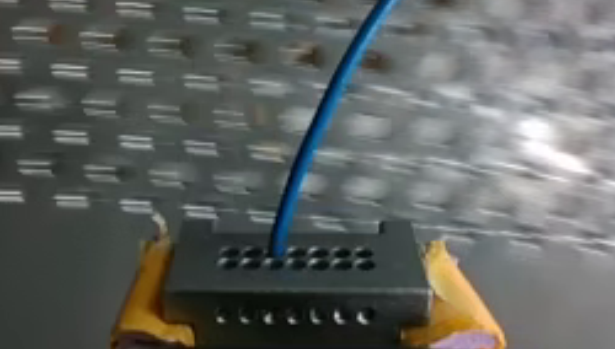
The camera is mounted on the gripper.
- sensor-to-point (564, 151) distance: 23.2 cm
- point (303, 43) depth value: 22.5 cm
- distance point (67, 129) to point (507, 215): 13.9 cm
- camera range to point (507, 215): 23.4 cm
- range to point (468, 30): 22.6 cm
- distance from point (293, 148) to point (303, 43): 3.2 cm
